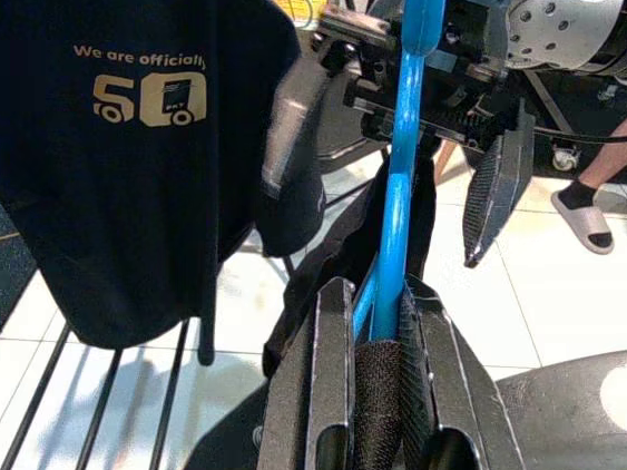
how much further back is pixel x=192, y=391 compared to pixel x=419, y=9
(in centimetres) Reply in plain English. It's 84.1 cm farther away.
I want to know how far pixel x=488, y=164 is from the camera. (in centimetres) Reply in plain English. Roughly 16.7 cm from the viewpoint.
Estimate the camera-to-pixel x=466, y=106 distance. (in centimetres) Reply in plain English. That's 17.3 cm.
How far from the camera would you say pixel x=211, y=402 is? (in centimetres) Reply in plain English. Looks like 93.7 cm.
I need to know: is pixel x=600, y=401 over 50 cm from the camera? No.
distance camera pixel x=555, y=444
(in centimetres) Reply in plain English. 28.0 cm from the camera.
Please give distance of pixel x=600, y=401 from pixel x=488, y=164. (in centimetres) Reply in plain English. I'd say 19.8 cm.
